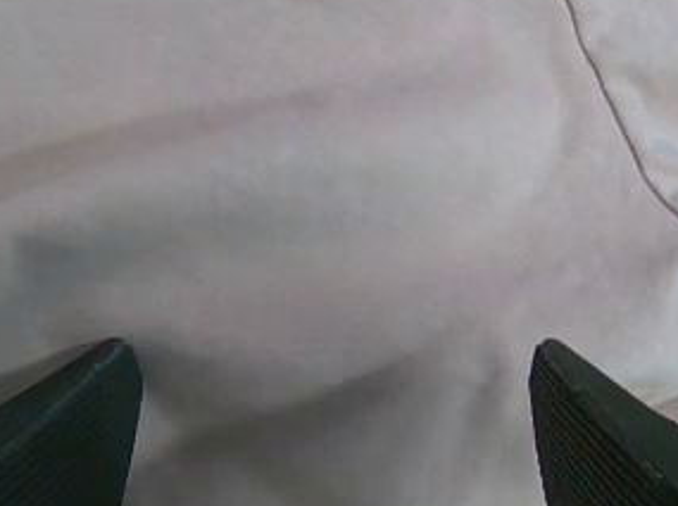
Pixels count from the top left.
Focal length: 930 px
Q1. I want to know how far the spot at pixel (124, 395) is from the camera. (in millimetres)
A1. 142 millimetres

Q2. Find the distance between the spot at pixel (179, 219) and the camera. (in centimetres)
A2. 15.7 centimetres

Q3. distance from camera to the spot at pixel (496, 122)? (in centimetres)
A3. 19.2 centimetres

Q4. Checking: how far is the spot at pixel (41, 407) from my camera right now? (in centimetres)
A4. 11.3 centimetres

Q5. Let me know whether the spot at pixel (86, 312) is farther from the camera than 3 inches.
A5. Yes

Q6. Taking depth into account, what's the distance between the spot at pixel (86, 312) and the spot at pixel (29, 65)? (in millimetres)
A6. 40 millimetres

